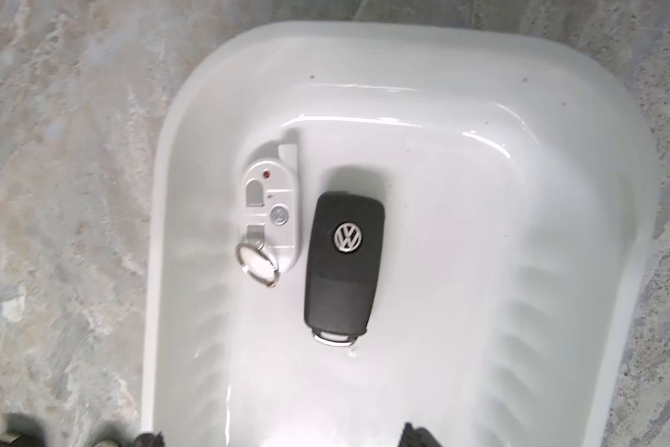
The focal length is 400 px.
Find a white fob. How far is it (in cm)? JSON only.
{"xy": [271, 215], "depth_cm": 19.8}
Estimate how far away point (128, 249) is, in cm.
21.8
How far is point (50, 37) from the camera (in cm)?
21.3
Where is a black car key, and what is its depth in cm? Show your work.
Location: (344, 266)
Endpoints: (332, 344), (352, 194)
Size in the image = sqrt((352 - 332)**2 + (344 - 194)**2) = 151 px
True size ~ 7.0 cm
Distance from the camera = focal length * true size / size in the image = 400 * 7.0 / 151 = 18.5 cm
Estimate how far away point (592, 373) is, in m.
0.146
